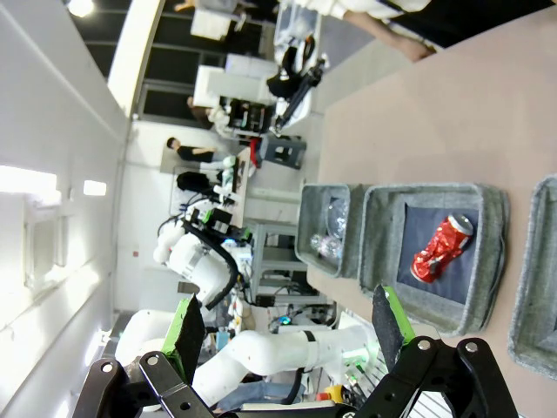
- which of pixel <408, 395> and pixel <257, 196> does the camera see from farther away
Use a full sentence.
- As for pixel <408, 395> and pixel <257, 196>, the farther away is pixel <257, 196>.
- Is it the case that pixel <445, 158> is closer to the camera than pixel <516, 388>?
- No
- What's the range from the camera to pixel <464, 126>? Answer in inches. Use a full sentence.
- Pixel <464, 126> sits 18.9 inches from the camera.
